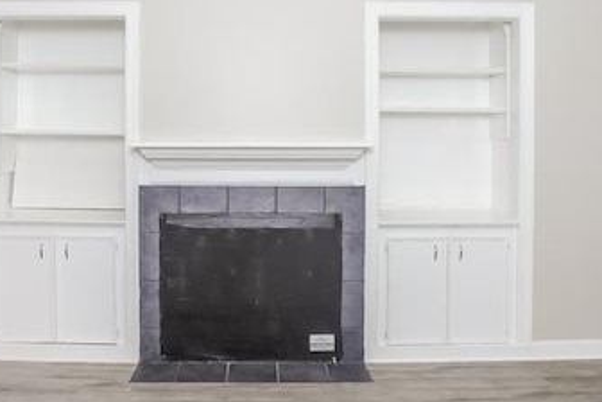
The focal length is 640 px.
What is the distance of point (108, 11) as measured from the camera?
12.2 ft

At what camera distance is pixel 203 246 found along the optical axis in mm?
3801

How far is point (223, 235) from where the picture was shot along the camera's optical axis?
381 cm

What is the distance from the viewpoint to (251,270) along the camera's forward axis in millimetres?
3820

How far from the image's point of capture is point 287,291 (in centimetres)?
385

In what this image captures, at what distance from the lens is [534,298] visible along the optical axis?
4.05 meters

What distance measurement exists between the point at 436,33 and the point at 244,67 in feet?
4.45

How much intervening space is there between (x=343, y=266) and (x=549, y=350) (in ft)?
4.48

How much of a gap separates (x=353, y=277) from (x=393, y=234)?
358 millimetres

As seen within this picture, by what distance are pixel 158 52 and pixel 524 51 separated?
7.28 ft

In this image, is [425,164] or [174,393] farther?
[425,164]

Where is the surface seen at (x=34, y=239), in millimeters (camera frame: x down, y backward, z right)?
(233, -3837, -1627)

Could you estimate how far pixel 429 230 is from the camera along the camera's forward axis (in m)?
3.98

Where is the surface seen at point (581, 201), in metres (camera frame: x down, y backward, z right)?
(0.00, -4.04, 1.70)

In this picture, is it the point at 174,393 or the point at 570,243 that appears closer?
the point at 174,393

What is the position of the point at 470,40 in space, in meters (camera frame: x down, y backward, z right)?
(-1.07, -4.27, 1.12)

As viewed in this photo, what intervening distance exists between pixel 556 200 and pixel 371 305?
1.30 m

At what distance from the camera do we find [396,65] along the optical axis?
4.22m

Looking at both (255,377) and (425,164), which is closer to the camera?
(255,377)

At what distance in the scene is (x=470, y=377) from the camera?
376cm

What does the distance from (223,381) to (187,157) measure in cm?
127
